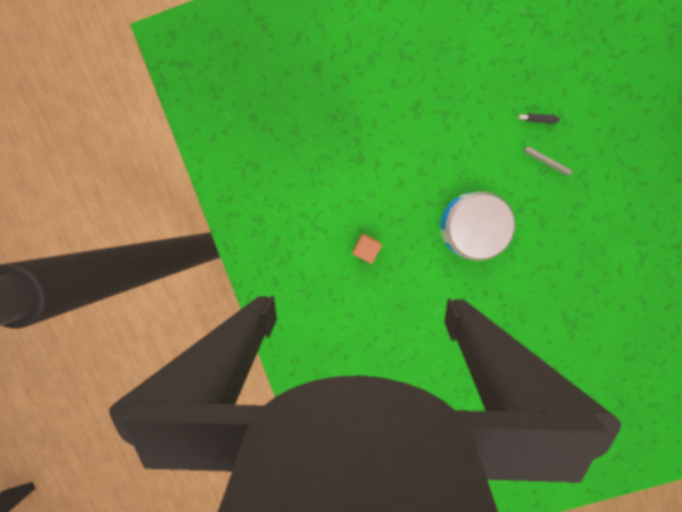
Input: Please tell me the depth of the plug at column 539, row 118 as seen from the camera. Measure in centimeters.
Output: Roughly 36.6 cm.
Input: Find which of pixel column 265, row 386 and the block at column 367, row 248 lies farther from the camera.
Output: Pixel column 265, row 386.
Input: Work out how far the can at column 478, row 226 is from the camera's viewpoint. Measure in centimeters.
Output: Roughly 36.5 cm.
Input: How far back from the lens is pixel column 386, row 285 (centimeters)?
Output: Roughly 41.7 cm.
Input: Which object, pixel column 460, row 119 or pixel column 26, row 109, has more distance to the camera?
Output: Pixel column 26, row 109.
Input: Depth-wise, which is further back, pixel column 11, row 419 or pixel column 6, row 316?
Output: Pixel column 11, row 419.
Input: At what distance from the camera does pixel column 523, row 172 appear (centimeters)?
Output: Roughly 38.6 cm.
